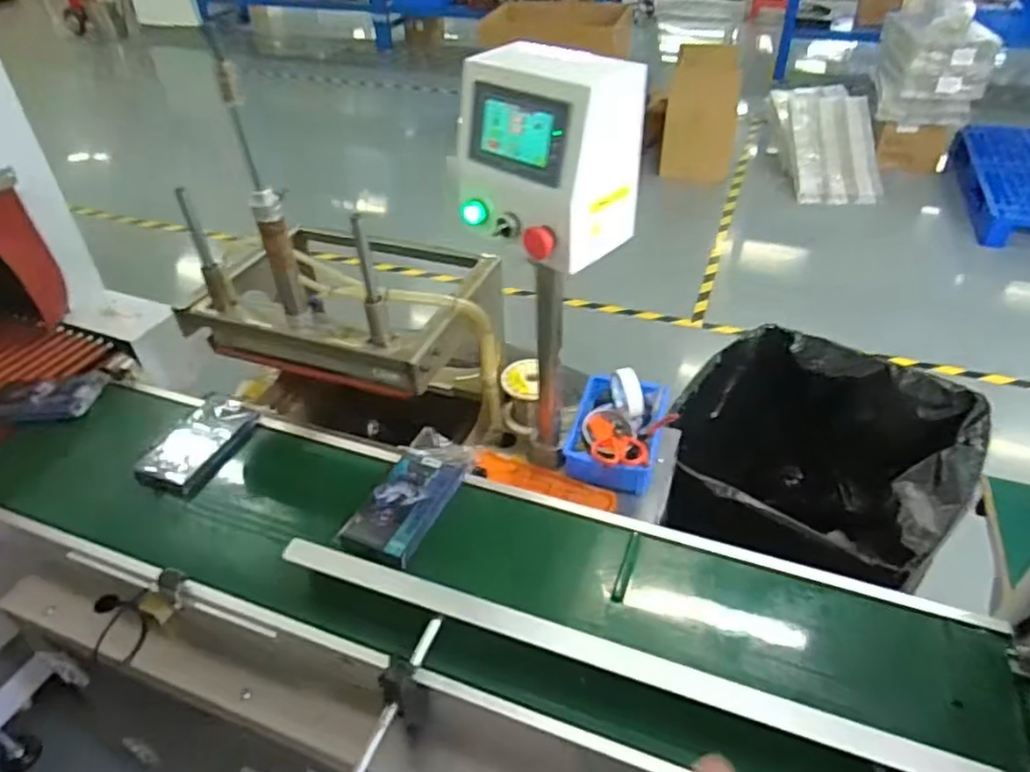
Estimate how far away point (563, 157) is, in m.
0.70
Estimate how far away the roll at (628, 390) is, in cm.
108.8
